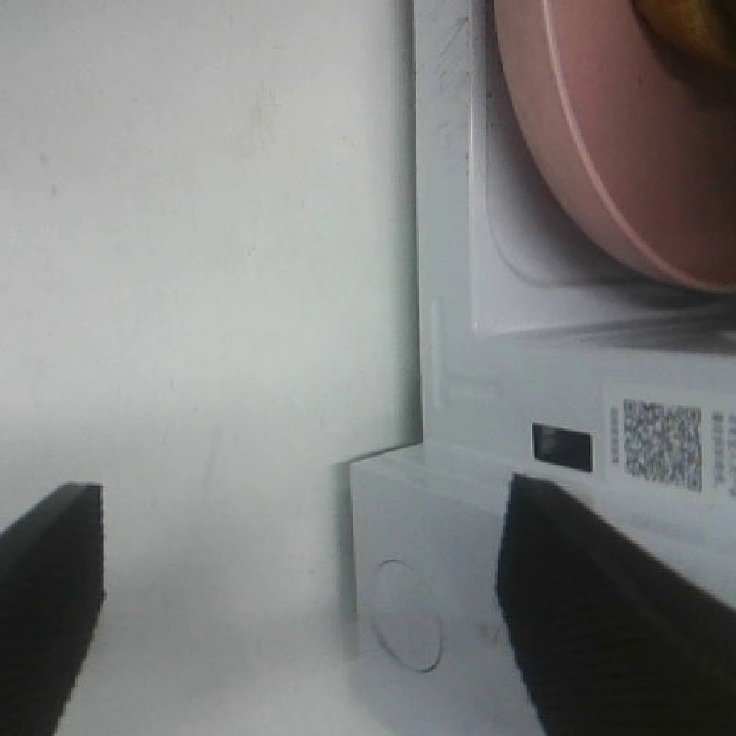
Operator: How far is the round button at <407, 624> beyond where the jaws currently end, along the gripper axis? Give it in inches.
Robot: 4.0 in
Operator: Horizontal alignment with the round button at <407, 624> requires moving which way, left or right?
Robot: right
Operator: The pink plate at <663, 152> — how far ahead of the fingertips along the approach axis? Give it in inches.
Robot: 7.8 in
